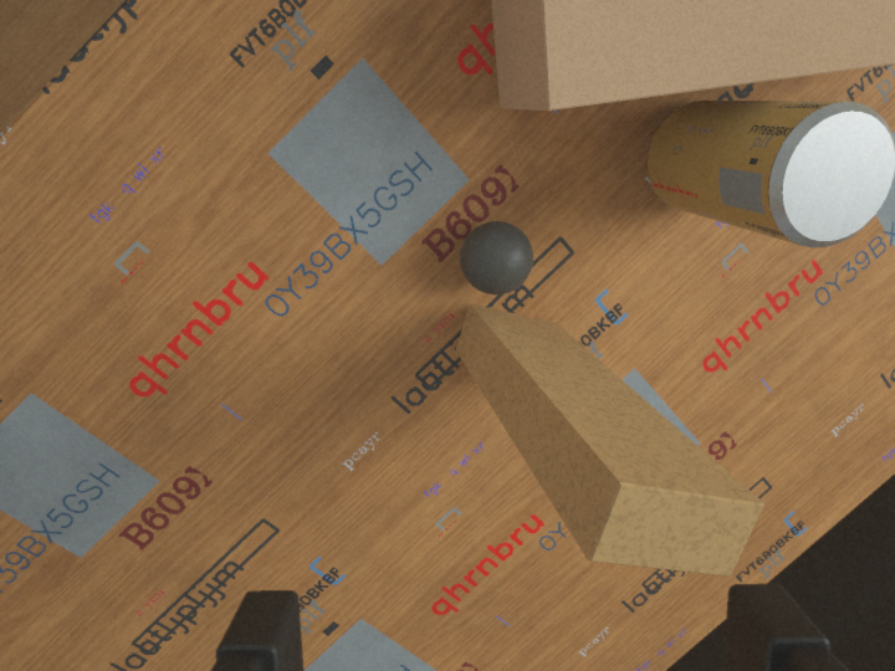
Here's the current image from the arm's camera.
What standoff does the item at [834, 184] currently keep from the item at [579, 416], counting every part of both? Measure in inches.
4.0
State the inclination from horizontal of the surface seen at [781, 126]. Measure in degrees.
90
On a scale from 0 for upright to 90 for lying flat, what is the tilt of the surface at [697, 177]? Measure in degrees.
0
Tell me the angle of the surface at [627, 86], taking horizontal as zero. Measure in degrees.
0
